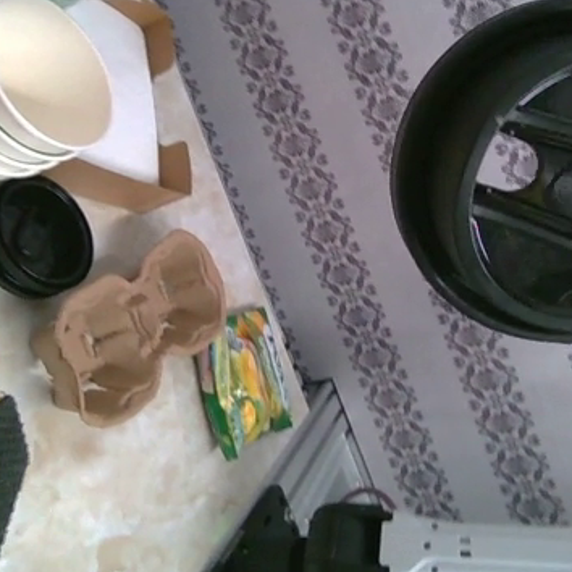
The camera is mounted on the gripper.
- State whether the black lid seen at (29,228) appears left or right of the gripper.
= left
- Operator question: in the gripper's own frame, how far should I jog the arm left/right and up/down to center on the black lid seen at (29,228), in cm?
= left by 20.2 and down by 15.0
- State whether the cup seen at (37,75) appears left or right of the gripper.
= left
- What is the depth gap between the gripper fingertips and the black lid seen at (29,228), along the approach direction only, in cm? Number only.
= 33.8
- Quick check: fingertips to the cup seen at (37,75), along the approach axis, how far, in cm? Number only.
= 27.9
